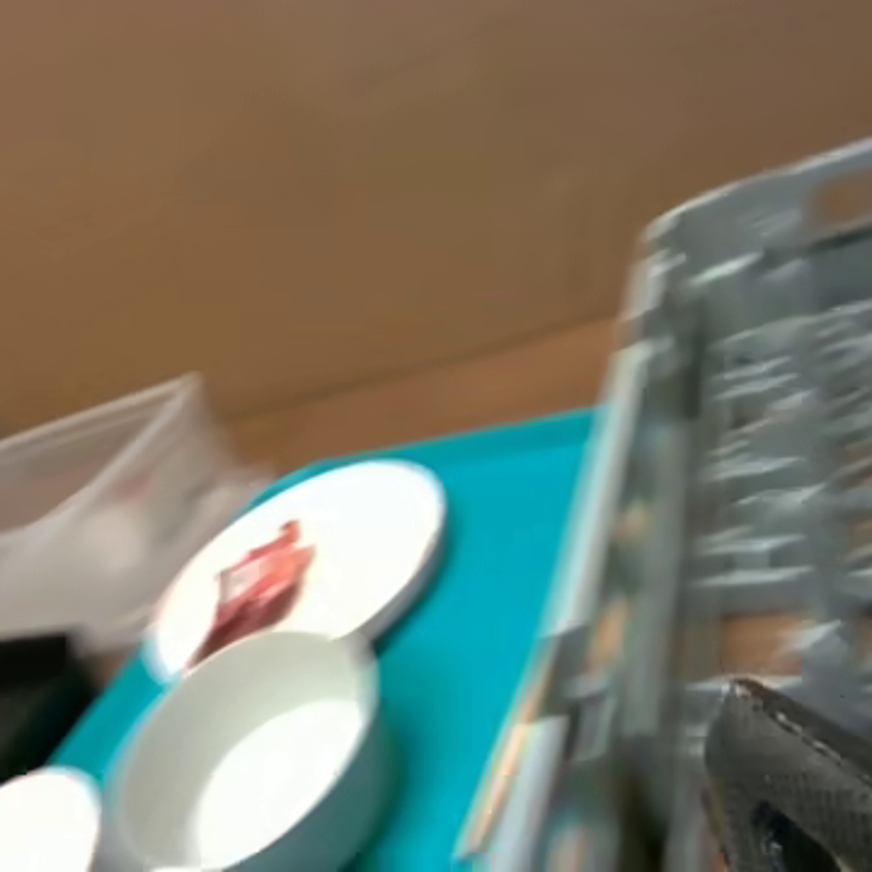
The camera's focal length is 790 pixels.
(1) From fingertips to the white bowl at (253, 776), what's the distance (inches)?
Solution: 11.3 in
